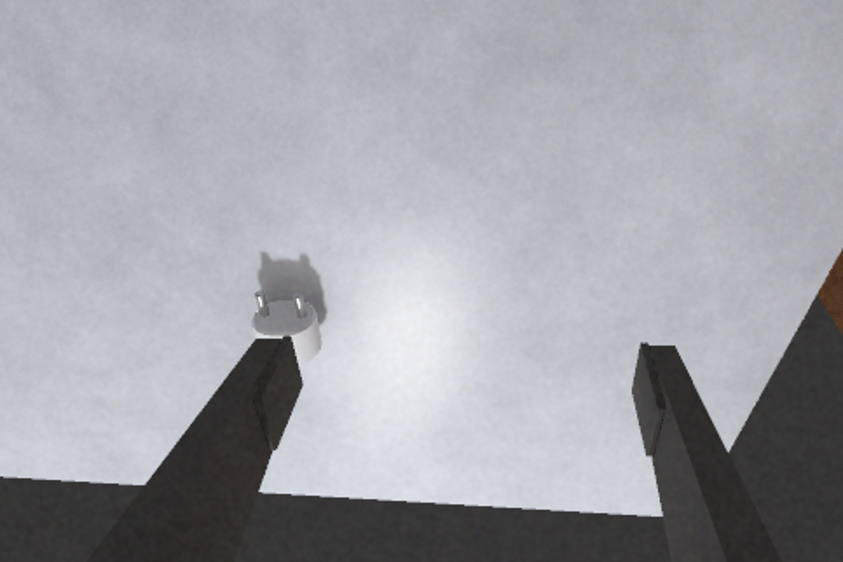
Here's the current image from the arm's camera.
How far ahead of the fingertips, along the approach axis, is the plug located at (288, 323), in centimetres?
roughly 11.4 centimetres
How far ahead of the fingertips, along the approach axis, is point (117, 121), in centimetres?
roughly 12.6 centimetres
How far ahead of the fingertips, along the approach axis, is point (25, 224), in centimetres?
roughly 12.9 centimetres
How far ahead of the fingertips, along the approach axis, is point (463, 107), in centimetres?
roughly 12.7 centimetres
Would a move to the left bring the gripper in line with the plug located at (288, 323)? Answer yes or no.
yes
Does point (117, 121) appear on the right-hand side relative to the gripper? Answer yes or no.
no
